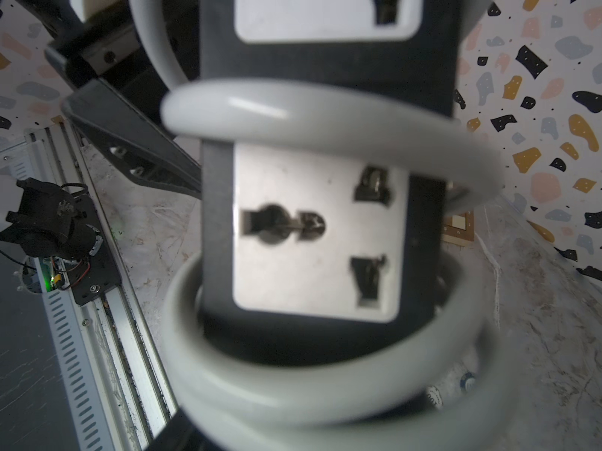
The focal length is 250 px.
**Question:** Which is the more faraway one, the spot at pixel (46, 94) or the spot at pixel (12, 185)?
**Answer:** The spot at pixel (46, 94).

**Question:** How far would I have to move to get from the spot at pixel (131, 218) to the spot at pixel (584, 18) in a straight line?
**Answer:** 82.1 cm.

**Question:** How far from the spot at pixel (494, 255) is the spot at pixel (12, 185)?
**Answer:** 78.2 cm.

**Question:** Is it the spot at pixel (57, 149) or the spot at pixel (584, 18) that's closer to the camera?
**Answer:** The spot at pixel (584, 18).

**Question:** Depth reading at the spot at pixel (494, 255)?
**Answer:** 49.4 cm.

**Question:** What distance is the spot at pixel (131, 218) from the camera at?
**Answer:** 50.6 cm.

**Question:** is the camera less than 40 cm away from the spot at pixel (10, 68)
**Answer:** No.

